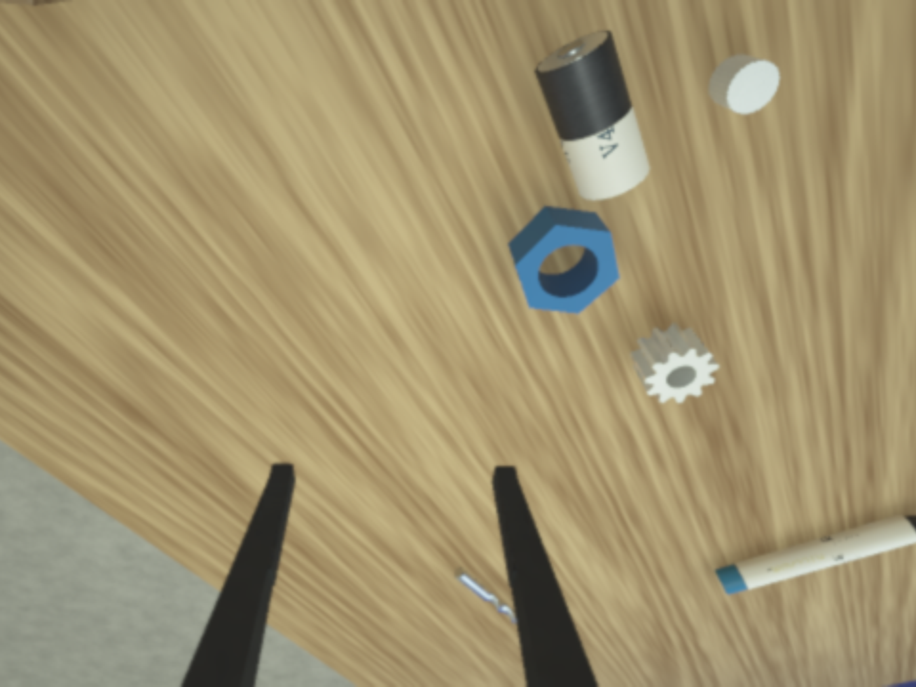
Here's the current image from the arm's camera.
**How far do the arm's fingertips sit from the gear at (x=668, y=355)?
[A] 16.0 cm
[B] 7.4 cm**
[A]

**does the gripper's pointing line pass within 5 cm of the nut at (x=577, y=277)
[A] Yes
[B] No**
[B]

**Is the drill bit at (x=483, y=592) leftward or rightward of the gripper?
[A] right
[B] left**
[A]

**Tell me if the marker at (x=831, y=550) is further right than the fingers.
[A] No
[B] Yes**
[B]

**How far does the arm still need to advance before the fingertips are even with the nut at (x=577, y=277)?
[A] 18.3 cm
[B] 10.6 cm**
[B]

**In the direction the fingers point, how far is the battery at (x=594, y=115) ahead of the jaws?
[A] 9.0 cm
[B] 4.7 cm
[C] 32.1 cm
[D] 17.0 cm**
[A]

